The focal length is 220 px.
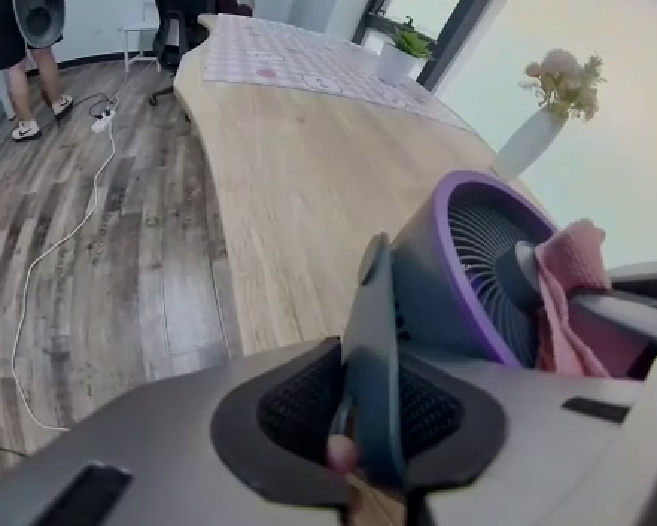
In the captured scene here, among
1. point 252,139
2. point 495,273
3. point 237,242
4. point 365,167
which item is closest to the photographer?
point 495,273

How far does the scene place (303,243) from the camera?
0.545 ft

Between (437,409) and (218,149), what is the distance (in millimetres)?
241

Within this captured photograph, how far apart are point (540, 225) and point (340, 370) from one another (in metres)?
0.173

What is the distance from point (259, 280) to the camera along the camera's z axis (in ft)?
0.472

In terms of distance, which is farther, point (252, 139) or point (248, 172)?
point (252, 139)

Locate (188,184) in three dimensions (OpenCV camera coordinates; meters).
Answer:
(-0.745, -0.391, 1.055)

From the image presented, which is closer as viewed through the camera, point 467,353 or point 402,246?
point 467,353

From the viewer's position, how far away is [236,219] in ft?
0.524

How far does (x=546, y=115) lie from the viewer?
260 millimetres

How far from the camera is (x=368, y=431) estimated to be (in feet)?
0.287

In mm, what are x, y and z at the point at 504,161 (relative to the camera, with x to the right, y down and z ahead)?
(377, -209, 368)

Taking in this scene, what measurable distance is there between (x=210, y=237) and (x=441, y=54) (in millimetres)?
1460

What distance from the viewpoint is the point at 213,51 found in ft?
1.005

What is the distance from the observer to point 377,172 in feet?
0.790

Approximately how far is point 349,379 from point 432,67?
4.618ft

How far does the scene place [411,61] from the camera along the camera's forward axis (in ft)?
1.371

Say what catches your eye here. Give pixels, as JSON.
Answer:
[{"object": "fan", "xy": [474, 265]}]
